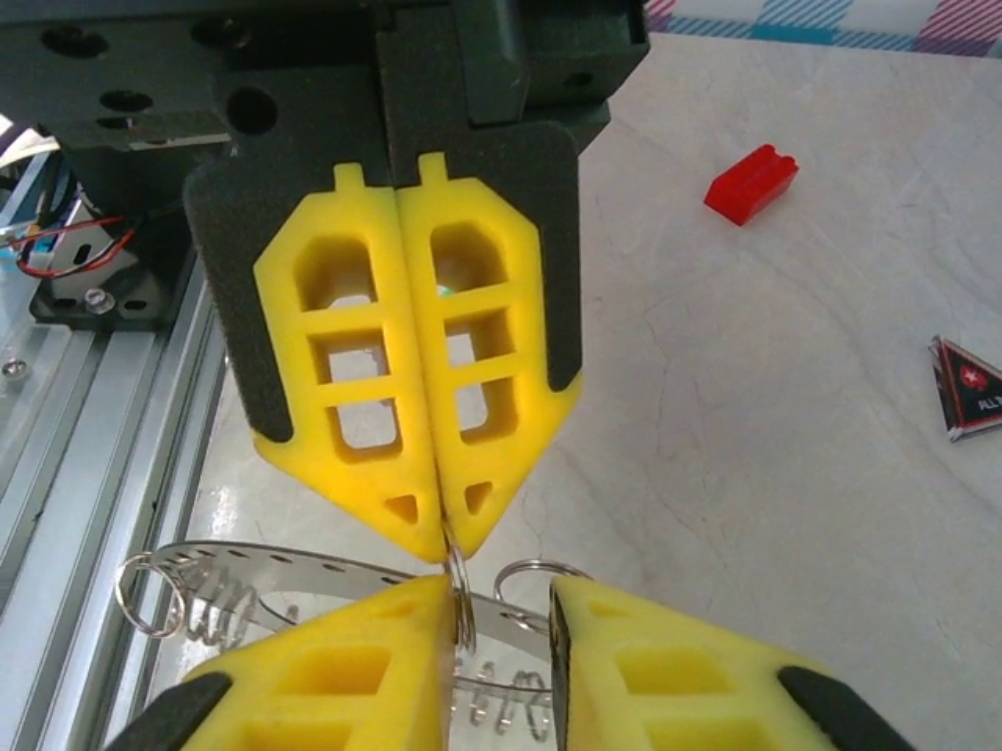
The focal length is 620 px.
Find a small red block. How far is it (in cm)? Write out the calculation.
Pixel: (760, 179)
Edges: (736, 164), (767, 203)
Apparent size = √((767 − 736)² + (203 − 164)²) = 50 px
True size ≈ 3.5 cm
Distance = focal length × true size ÷ apparent size = 620 × 3.5 ÷ 50 = 43.4 cm
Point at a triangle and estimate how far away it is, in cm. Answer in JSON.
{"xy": [968, 384], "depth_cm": 34.1}
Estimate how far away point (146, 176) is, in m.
0.33
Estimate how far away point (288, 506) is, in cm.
27.5
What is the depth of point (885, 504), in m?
0.30
